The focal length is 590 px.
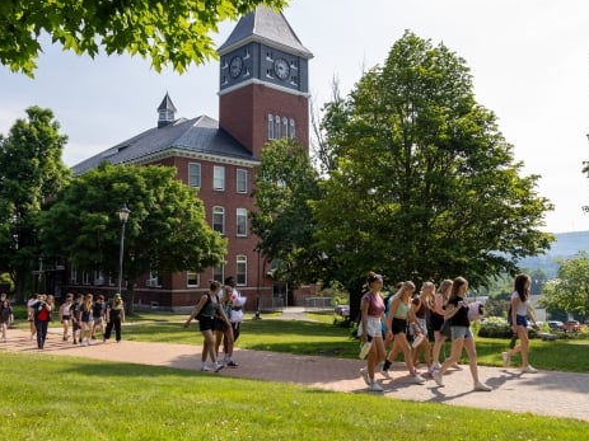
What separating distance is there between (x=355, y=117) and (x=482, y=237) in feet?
20.7

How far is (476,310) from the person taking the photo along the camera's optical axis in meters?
11.6

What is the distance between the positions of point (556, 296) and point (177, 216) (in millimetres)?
33472

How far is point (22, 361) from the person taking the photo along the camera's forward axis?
499 inches

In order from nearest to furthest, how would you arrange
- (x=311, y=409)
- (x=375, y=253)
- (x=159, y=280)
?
(x=311, y=409), (x=375, y=253), (x=159, y=280)

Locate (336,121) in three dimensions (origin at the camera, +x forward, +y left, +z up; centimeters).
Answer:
(3191, -228, 539)

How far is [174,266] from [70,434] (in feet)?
105

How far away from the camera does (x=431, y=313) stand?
42.2 feet

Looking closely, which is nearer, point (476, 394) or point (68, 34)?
point (68, 34)

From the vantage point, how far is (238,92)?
177 feet

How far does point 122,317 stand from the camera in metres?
20.2

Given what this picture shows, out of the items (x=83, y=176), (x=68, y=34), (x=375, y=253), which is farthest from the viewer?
(x=83, y=176)

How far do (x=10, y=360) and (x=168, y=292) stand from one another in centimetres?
3231

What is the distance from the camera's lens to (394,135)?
789 inches

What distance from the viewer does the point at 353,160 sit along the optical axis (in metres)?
20.8

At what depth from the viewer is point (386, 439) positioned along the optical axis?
5621 mm

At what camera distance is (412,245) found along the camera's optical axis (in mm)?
18086

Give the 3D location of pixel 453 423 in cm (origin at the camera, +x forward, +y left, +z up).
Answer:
(644, -172, -220)

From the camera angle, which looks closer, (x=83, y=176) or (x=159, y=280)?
(x=83, y=176)

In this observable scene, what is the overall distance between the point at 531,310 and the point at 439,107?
998 centimetres

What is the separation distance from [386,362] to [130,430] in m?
6.58

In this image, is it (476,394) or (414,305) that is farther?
(414,305)

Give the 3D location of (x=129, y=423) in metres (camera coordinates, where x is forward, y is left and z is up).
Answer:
(5.97, 1.67, -2.05)
